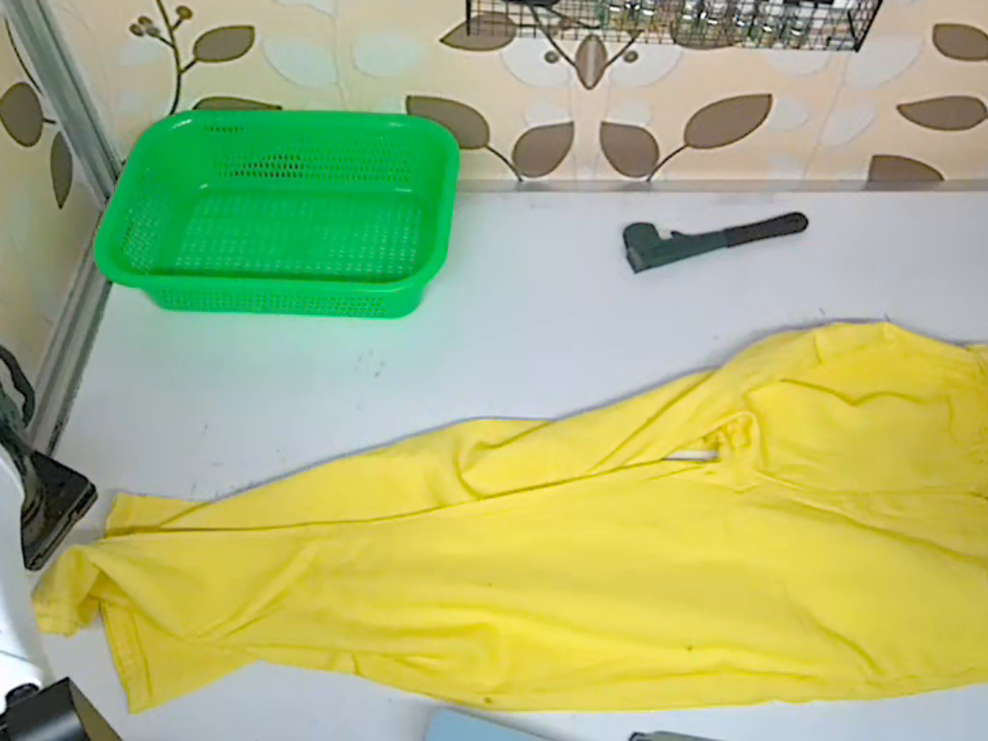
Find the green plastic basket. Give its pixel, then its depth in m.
(230, 213), 1.205 m
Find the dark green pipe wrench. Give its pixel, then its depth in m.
(645, 247), 1.156 m
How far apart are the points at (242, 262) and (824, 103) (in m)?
0.70
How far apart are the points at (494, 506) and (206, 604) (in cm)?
27.1
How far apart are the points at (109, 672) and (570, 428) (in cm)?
46.9
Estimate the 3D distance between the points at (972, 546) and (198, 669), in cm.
70.6
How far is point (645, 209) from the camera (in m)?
1.22
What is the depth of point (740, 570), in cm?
91.2
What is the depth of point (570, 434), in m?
0.99
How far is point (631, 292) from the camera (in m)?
1.14
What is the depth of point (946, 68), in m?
1.13
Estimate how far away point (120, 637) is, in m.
0.88
